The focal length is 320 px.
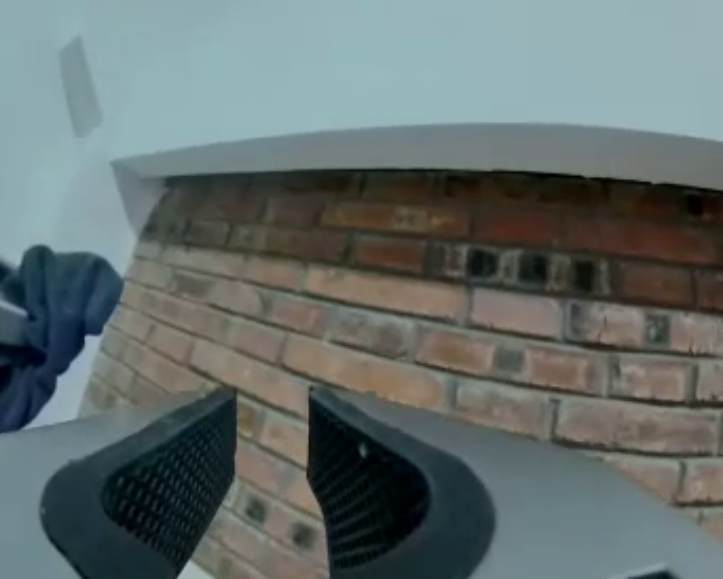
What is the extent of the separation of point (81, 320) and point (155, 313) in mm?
511

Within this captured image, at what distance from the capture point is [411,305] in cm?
45.0

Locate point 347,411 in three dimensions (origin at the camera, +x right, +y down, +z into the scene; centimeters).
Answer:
(-0.3, 3.7, 9.7)

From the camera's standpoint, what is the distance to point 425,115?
34.4cm

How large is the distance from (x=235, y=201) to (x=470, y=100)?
0.462 metres

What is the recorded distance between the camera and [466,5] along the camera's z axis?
1.193ft

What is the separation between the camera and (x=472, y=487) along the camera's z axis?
2.62 inches

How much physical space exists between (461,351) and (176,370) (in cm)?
46.8

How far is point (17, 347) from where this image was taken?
11.4cm

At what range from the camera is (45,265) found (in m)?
0.125

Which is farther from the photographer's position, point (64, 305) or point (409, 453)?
point (64, 305)

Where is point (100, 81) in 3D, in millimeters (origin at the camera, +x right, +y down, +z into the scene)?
(-583, -482, 477)

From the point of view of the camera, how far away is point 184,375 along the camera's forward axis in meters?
0.508

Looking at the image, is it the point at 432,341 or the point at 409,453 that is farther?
the point at 432,341

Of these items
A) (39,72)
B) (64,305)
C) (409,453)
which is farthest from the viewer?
(39,72)

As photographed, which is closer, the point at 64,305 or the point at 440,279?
the point at 64,305

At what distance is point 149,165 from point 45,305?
59.0 cm

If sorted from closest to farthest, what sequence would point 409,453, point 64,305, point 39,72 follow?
point 409,453 < point 64,305 < point 39,72

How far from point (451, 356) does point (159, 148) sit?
60.0cm

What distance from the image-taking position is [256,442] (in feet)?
1.462

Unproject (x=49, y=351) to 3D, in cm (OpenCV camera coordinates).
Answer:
(-16.0, 4.2, 11.9)

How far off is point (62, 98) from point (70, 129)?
0.090m

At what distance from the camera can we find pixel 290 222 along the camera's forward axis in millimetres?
540
